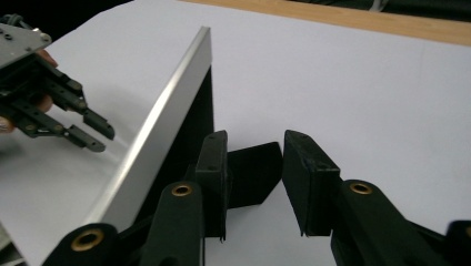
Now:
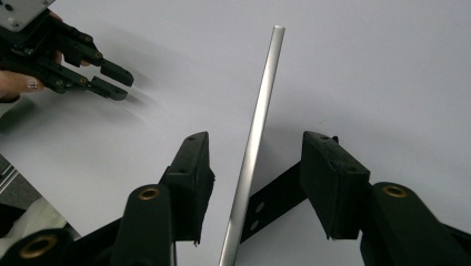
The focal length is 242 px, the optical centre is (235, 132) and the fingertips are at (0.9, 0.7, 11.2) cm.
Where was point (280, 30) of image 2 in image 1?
[205, 29]
